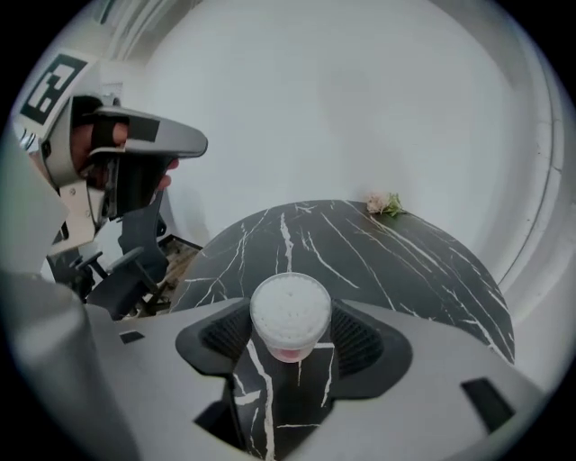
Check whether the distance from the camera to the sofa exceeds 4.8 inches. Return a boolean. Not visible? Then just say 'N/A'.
N/A
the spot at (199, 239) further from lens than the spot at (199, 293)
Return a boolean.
true
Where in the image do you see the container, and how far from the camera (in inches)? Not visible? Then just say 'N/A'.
(290, 315), 3 inches
